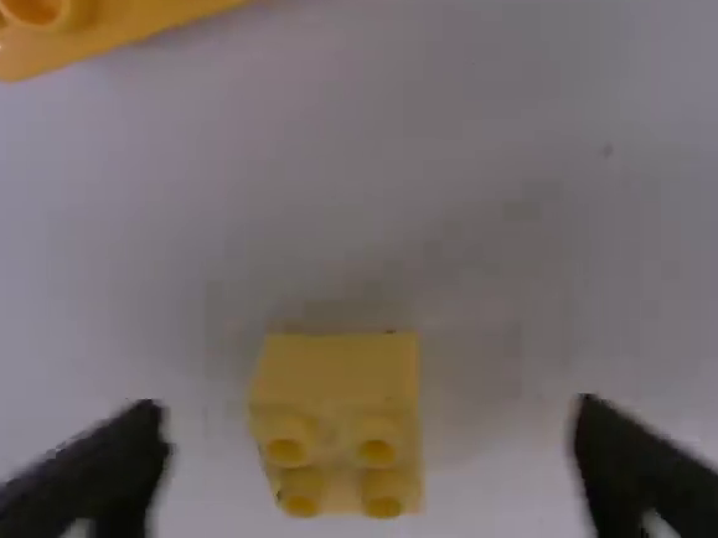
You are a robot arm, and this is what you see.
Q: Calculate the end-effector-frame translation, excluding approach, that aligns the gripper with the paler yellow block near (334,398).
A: 0.2 in to the left; 0.5 in up
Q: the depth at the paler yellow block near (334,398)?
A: 3.3 in
